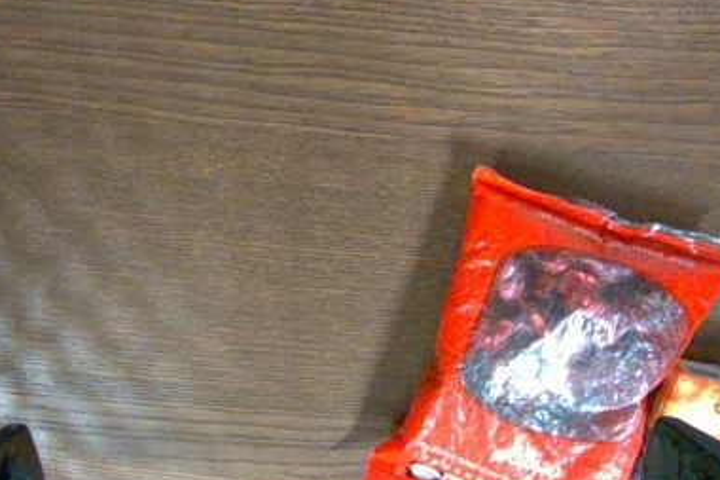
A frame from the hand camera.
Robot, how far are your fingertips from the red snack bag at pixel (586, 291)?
Roughly 0.180 m.
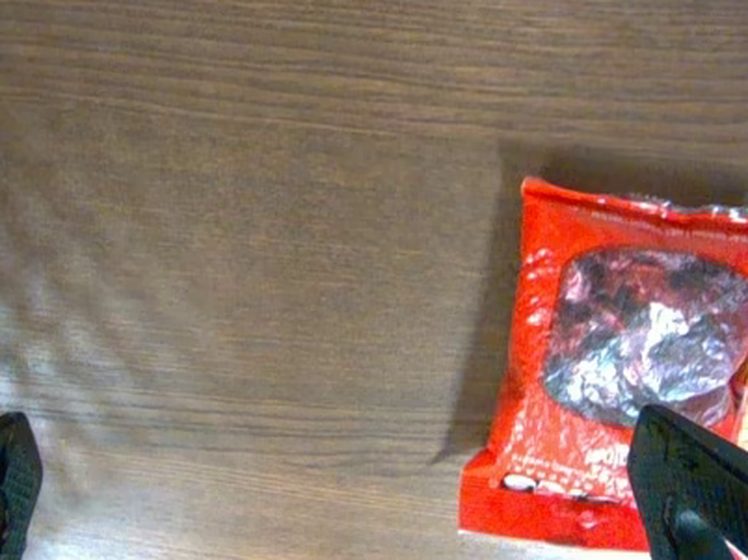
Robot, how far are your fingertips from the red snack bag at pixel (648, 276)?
Roughly 0.194 m.
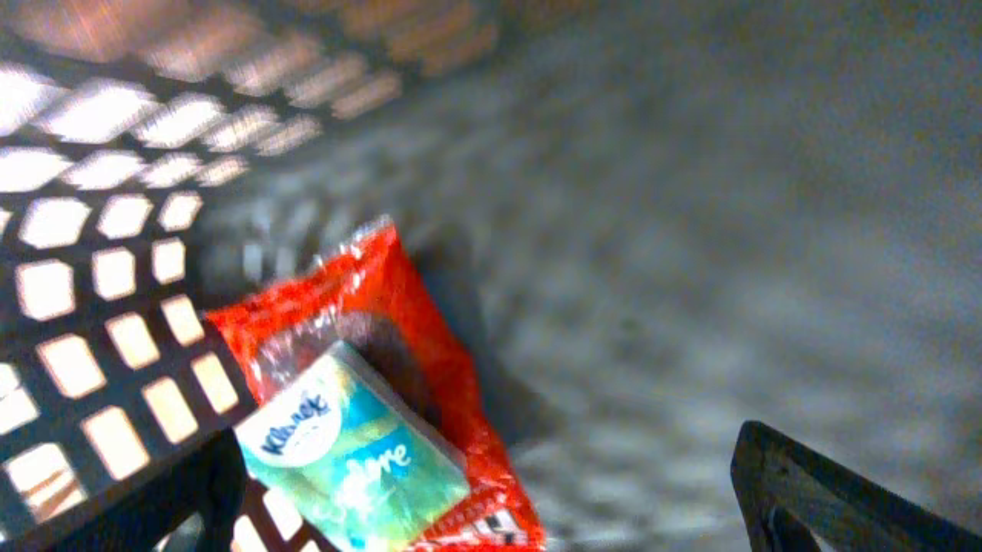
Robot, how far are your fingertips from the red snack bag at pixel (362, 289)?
Roughly 0.120 m.
